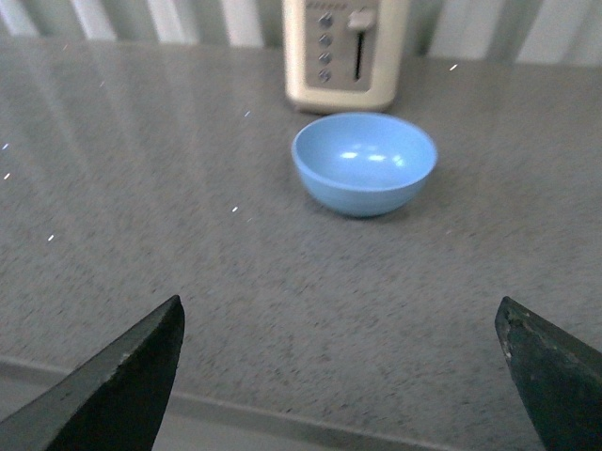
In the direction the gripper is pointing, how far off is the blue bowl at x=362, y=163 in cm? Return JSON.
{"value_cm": 31.8}

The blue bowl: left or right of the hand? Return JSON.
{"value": "right"}

